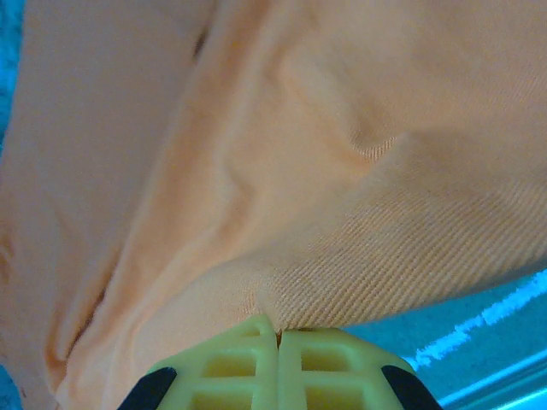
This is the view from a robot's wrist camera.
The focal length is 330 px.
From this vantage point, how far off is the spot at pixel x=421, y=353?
Depth: 17.3 cm.

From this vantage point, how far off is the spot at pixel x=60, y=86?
Depth: 32.0 cm.

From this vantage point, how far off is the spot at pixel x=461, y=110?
Depth: 14.3 cm.

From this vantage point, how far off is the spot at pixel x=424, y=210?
Depth: 9.4 cm.

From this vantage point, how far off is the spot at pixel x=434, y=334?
Depth: 16.8 cm.

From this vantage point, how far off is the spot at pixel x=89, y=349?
Depth: 39.4 cm.

